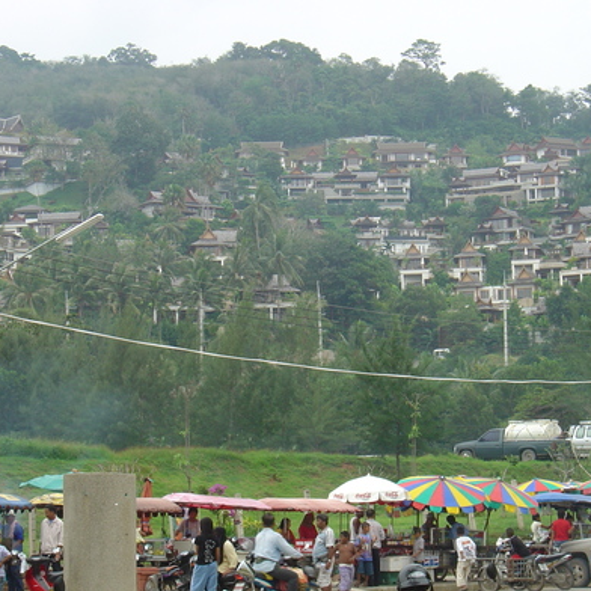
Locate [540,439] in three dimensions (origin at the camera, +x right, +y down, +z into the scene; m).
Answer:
(9.82, 5.77, 49.44)

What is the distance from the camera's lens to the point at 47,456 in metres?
46.2

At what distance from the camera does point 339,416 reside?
5626 centimetres

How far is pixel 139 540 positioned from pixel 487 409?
40.6 m

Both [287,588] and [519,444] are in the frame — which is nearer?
[287,588]

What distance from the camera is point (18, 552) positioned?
20.3 m

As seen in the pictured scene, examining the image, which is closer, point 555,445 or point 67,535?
point 67,535

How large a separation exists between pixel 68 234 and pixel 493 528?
21.8 meters

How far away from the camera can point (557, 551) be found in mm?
24117

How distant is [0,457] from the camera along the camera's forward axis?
45019mm

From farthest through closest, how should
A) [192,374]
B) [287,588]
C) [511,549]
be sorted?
[192,374]
[511,549]
[287,588]

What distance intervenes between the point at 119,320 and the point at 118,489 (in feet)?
162

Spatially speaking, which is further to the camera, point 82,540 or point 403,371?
point 403,371

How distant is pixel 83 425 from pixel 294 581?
39942 millimetres

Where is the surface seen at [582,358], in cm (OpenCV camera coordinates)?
(1436, 313, 6169)

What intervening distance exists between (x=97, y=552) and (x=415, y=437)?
1474 inches

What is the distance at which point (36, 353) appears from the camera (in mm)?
56576

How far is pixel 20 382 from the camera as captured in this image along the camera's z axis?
56.5 meters

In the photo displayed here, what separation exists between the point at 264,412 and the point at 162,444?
4.84 m

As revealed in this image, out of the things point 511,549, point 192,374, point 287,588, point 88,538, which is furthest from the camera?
point 192,374

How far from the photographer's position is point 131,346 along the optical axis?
53.4 meters

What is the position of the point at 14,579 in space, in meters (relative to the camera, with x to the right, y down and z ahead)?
(-4.56, 4.61, 20.18)

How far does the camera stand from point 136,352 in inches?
2162
